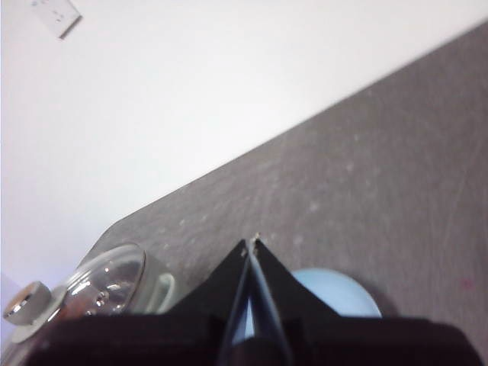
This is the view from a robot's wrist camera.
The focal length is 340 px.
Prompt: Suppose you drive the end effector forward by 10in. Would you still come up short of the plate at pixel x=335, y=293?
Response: No

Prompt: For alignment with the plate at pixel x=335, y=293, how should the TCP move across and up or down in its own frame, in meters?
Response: 0.090 right and 0.166 down

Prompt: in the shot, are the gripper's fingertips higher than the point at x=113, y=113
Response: No

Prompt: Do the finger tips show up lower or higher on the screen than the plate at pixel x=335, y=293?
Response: Higher

